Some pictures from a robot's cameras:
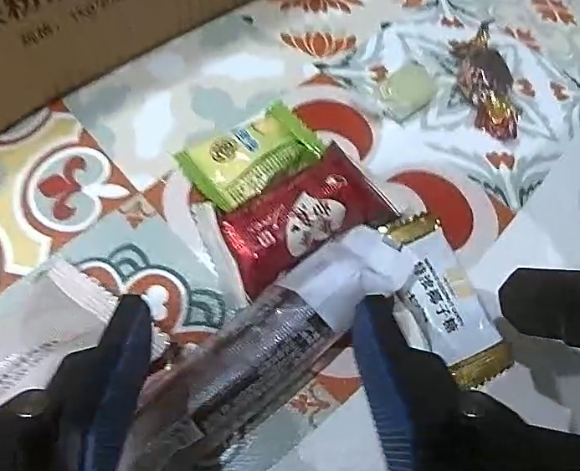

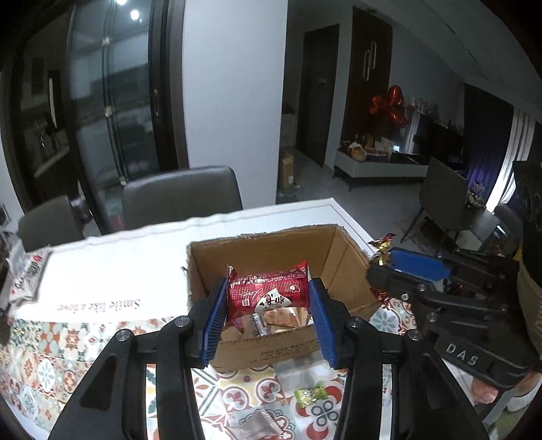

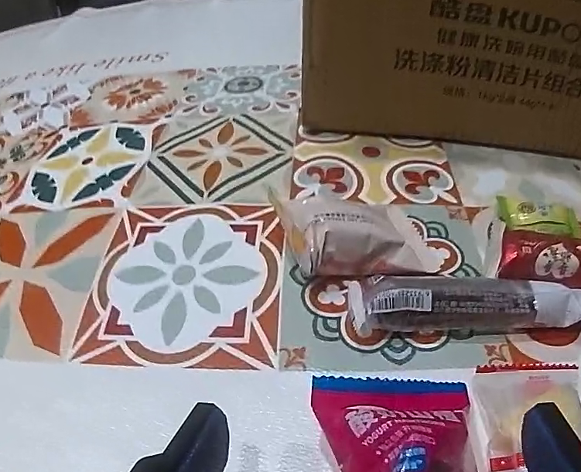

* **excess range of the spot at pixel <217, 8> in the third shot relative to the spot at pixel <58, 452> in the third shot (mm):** 401
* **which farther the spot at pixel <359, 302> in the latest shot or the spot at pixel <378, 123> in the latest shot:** spot at pixel <378, 123> in the latest shot
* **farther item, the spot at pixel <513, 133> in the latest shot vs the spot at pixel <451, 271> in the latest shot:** spot at pixel <513, 133> in the latest shot
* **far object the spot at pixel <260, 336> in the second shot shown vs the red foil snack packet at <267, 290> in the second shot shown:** spot at pixel <260, 336> in the second shot shown
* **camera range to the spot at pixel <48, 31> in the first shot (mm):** 167
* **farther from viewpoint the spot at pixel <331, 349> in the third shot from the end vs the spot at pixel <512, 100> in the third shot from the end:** spot at pixel <512, 100> in the third shot from the end
